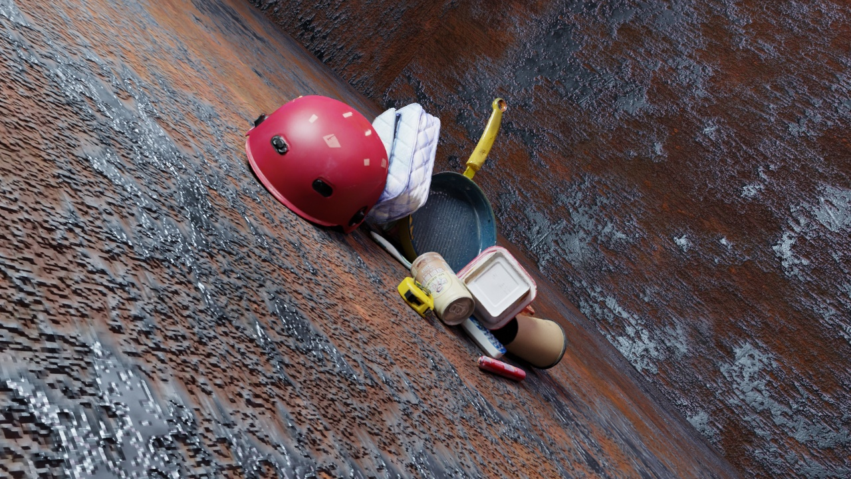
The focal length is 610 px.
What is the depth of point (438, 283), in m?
0.904
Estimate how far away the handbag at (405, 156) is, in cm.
102.2
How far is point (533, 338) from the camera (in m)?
1.030
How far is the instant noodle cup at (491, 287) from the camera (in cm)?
97.7
